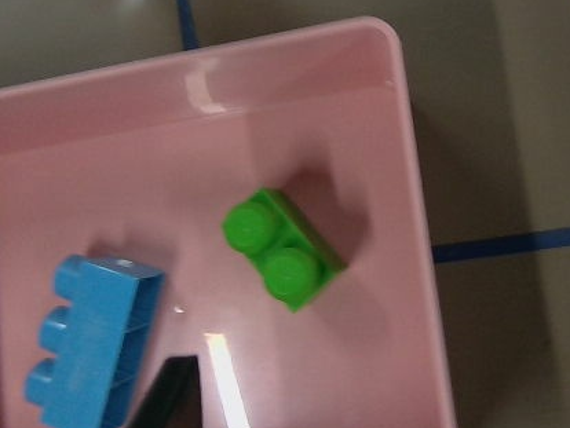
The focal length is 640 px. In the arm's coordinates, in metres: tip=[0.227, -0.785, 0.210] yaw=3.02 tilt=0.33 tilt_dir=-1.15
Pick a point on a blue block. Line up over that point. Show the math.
Blue block: at (98, 336)
Going straight down, the gripper lands at: (421, 325)
Offset right in the image ≈ -0.185 m
Offset up in the image ≈ -0.014 m
Image right, in the arm's axes = (cos(yaw), sin(yaw)) = (cos(3.02), sin(3.02)) = (-0.993, 0.121)
Image up, in the arm's axes = (-sin(yaw), cos(yaw)) = (-0.121, -0.993)
Move = offset right × image right + offset up × image up = -0.185 × (-0.993, 0.121) + (-0.014) × (-0.121, -0.993) = (0.185, -0.008) m
New position = tip + move = (0.227, -0.785) + (0.185, -0.008) = (0.412, -0.793) m
Distance to move = √(0.185² + (-0.008)²) = 0.185 m
Already lined up (within 0.02 m)? 0.185 ≥ 0.02, so no
